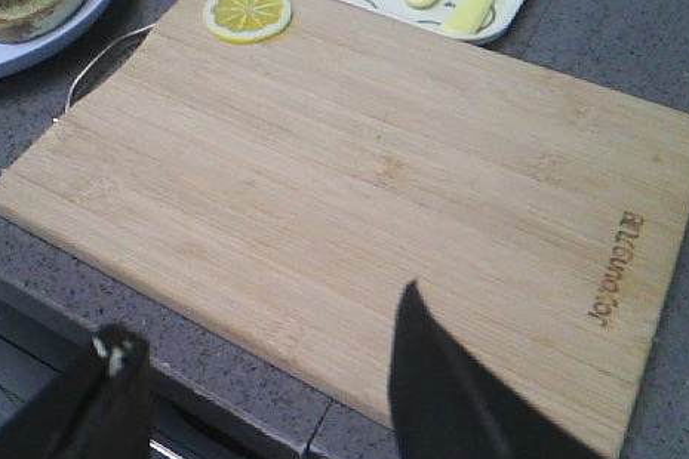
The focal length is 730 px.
| EE-frame vertical error the lemon (m) | up: 0.002 |
| forward distance from fingertips along the gripper's axis to the lemon (m) | 0.384 |
| the lemon lateral side relative to the gripper | left |
| the cutting board at (265, 185) distance along gripper axis (m) | 0.266 |
